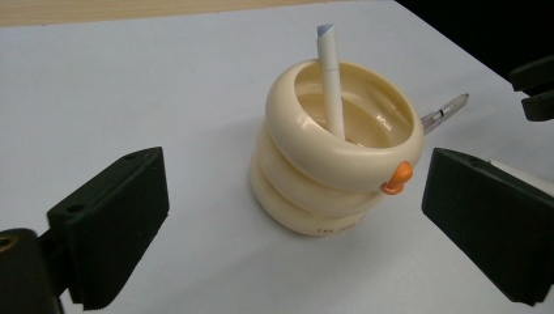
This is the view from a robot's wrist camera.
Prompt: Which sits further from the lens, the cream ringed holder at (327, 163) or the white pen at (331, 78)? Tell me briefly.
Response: The more distant is the white pen.

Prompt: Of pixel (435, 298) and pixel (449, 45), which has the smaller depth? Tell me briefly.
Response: The nearer one is pixel (435, 298).

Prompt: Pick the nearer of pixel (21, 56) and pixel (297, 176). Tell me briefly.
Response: Pixel (297, 176) is nearer the lens.

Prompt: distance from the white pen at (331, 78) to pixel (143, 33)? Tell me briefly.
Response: Roughly 254 millimeters in a straight line.

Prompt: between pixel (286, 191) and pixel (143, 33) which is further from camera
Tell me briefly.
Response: The farther one is pixel (143, 33).

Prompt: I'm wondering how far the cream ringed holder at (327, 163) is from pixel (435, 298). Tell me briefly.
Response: I get 153 millimeters.

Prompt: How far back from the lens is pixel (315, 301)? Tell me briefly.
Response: Depth: 192 millimeters.

